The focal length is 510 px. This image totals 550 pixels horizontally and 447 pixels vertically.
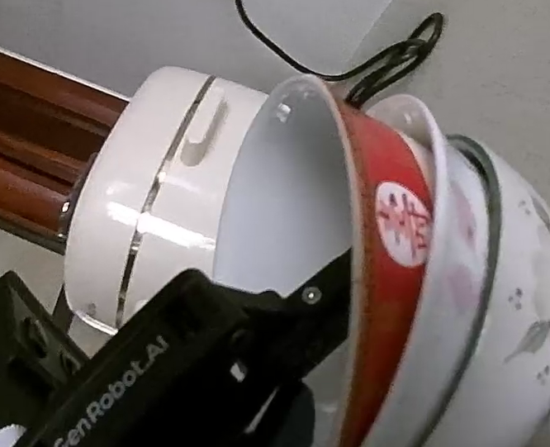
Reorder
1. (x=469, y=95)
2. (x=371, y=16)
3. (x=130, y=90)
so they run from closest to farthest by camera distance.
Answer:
(x=469, y=95) → (x=371, y=16) → (x=130, y=90)

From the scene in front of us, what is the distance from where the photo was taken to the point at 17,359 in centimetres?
14.7

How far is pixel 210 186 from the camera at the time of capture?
1.268ft

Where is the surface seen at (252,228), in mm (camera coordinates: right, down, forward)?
(-8, 2, 172)

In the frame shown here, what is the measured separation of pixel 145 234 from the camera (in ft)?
1.22

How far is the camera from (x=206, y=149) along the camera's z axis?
1.290ft

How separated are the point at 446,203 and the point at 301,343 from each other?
4.6 centimetres

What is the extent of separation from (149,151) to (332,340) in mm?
304

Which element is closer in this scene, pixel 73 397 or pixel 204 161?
pixel 73 397

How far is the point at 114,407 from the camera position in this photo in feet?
0.30

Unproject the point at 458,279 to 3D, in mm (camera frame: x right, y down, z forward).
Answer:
(33, 10, 88)

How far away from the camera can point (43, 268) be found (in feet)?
2.35

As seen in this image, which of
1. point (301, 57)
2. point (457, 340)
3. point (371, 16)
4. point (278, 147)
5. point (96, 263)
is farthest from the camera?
point (301, 57)

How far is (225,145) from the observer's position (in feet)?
1.33

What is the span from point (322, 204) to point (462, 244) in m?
0.07

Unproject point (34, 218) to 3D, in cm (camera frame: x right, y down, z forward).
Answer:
(-32.6, -1.3, 62.4)

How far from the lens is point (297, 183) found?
163 mm

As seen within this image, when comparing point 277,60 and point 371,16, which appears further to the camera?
point 277,60

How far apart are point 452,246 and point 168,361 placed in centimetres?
5.9

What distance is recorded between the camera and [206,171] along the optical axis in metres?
0.39

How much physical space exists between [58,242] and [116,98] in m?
0.20

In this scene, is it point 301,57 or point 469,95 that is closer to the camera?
point 469,95

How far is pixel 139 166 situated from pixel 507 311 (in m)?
0.33
